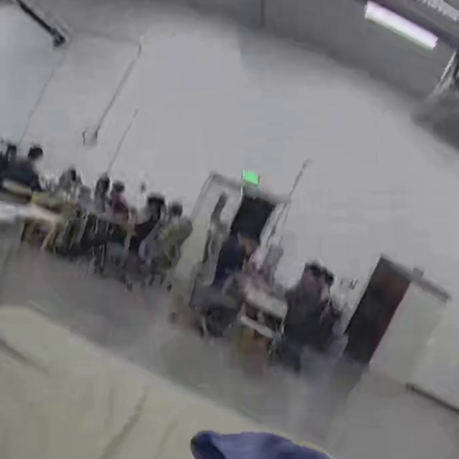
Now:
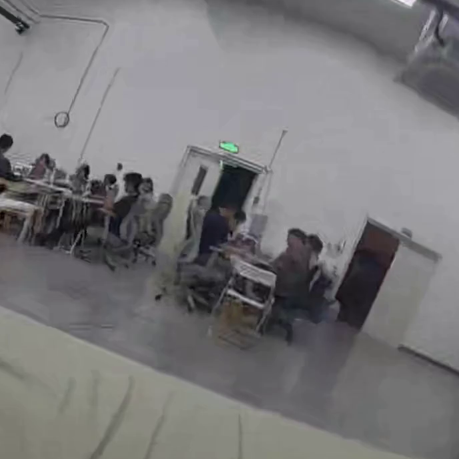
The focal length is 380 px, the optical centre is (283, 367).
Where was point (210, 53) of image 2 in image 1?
[237, 83]
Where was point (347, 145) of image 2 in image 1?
[364, 182]
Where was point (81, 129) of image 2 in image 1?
[108, 147]
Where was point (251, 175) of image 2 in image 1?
[270, 206]
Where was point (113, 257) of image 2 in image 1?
[130, 276]
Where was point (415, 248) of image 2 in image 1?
[425, 287]
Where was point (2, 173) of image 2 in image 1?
[29, 183]
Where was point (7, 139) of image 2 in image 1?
[37, 150]
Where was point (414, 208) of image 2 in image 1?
[427, 247]
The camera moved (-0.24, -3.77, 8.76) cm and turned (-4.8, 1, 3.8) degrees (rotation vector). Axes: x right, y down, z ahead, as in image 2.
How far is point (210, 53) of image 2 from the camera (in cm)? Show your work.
Match in image 1: (237, 83)
Lens distortion: too large to triangulate
Depth ≈ 535.3 cm
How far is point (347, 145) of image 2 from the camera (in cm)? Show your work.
Match in image 1: (364, 182)
Lens distortion: too large to triangulate
Depth ≈ 615.6 cm
